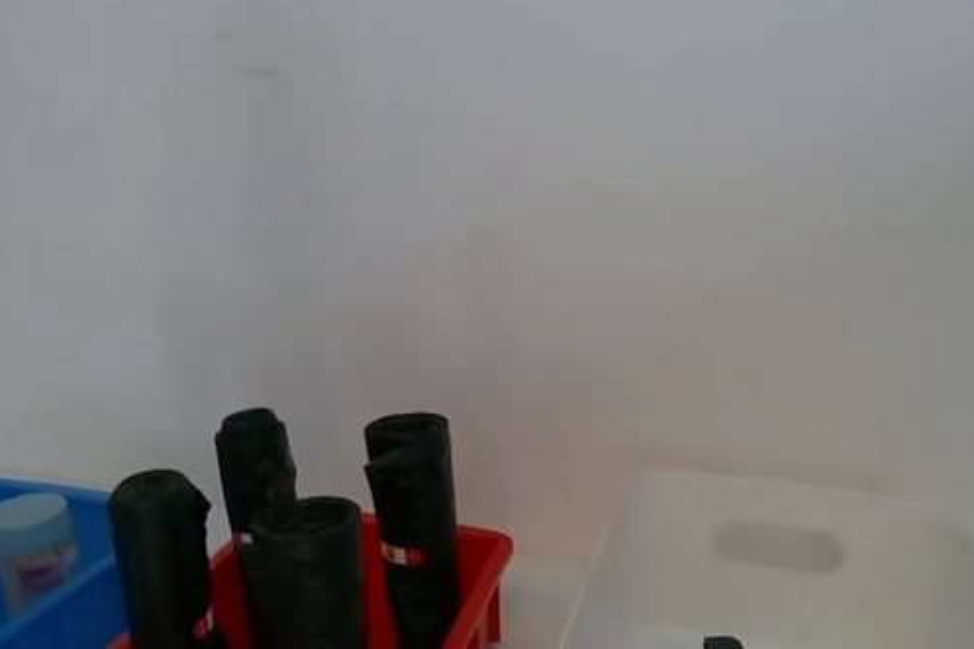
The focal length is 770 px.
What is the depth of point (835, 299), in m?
0.487
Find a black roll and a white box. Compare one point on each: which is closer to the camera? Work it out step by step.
Black roll: pixel (408, 444), depth ≈ 41.5 cm
White box: pixel (871, 616), depth ≈ 47.4 cm
Depths: 41.5 < 47.4
Closer: black roll
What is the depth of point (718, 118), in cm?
46.8
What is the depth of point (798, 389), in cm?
51.4
